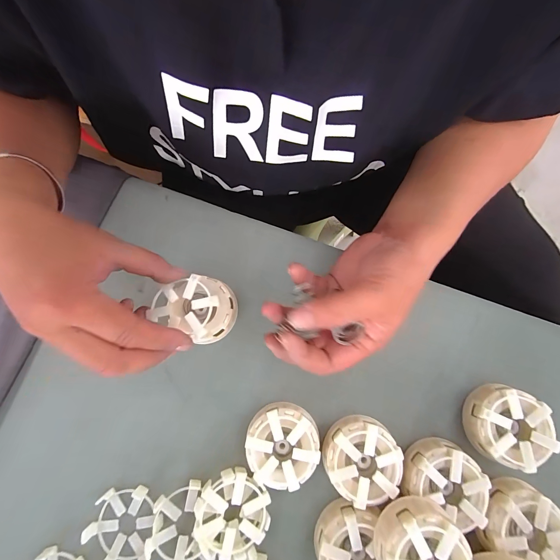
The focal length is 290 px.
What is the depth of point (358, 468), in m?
0.23
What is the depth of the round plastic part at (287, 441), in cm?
24.7
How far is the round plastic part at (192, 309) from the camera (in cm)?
25.7
